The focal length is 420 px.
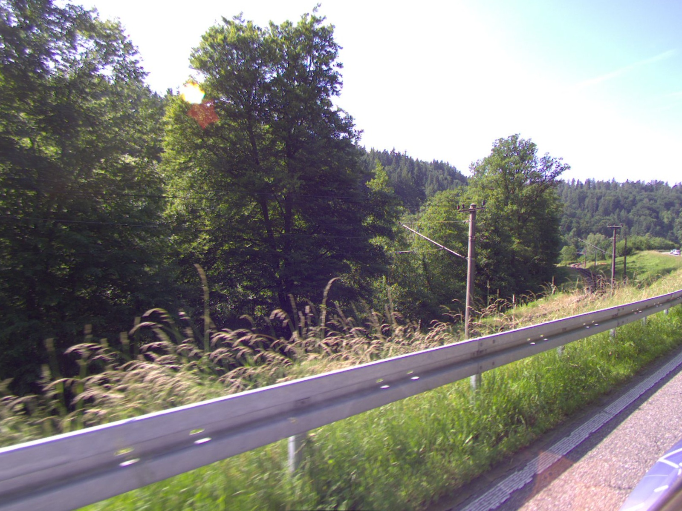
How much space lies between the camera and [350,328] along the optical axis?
30.7 meters

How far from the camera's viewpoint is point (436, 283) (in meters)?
52.5

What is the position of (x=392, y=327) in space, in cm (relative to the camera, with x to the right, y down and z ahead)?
(530, 716, 4409)

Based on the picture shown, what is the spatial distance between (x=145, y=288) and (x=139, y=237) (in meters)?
3.79

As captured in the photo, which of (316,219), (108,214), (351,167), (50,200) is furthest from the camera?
(351,167)

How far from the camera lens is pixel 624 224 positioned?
4562 cm

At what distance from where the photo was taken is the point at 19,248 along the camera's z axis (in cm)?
1689

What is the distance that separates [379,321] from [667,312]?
3626 centimetres

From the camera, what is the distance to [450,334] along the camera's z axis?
32207mm

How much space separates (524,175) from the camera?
75.3 meters

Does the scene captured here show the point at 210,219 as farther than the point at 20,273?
Yes

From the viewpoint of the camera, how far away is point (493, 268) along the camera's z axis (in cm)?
6954

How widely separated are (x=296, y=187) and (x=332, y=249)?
23.8 feet

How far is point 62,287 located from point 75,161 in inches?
251

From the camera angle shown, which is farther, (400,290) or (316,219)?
(400,290)

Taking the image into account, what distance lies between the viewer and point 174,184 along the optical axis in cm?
3329

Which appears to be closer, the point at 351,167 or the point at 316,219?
the point at 316,219

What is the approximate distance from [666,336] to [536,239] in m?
78.5

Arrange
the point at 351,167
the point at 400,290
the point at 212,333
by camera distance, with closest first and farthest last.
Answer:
the point at 212,333, the point at 351,167, the point at 400,290

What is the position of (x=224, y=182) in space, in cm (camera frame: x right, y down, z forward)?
(-850, -516, 3058)

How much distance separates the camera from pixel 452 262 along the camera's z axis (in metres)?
59.0

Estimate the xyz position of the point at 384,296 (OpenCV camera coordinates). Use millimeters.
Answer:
(4619, 4185, 45064)

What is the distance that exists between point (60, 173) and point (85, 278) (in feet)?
19.0
